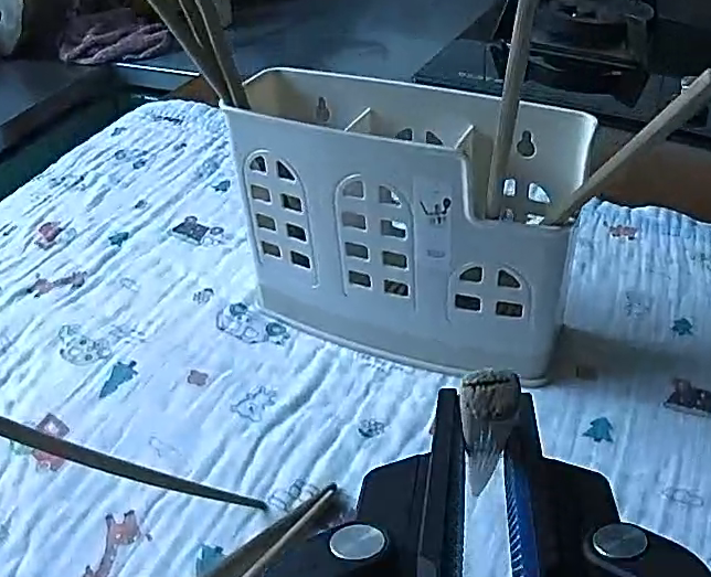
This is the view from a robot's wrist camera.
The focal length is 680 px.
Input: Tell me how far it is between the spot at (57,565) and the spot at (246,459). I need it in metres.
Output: roughly 0.117 meters
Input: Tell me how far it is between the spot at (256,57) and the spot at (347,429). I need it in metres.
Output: roughly 0.621 meters
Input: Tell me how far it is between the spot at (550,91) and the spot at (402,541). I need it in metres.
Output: roughly 0.732 meters
